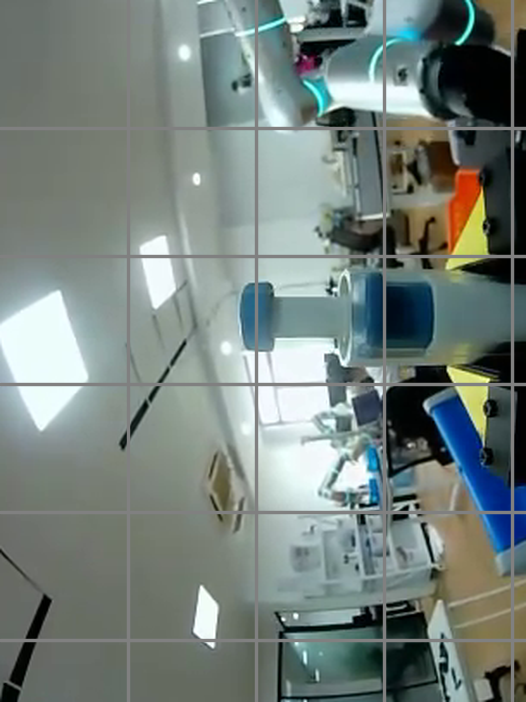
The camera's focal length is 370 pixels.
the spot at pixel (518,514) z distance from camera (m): 0.27
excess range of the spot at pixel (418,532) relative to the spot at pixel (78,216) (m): 1.95
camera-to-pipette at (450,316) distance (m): 0.07
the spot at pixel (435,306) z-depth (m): 0.07
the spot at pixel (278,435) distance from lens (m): 6.54
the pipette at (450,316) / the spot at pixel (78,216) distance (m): 2.61
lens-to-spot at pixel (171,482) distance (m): 3.15
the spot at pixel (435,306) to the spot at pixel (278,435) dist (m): 6.66
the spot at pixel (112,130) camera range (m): 2.47
